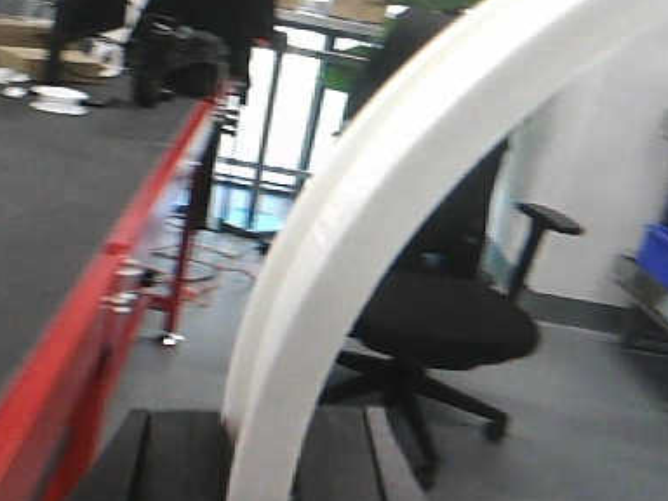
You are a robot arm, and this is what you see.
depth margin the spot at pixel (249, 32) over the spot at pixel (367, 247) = 8 feet
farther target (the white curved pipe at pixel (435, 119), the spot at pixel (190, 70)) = the spot at pixel (190, 70)
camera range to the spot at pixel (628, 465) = 8 feet
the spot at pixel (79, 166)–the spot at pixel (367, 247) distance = 5 feet
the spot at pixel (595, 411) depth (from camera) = 9 feet
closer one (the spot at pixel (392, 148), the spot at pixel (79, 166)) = the spot at pixel (392, 148)
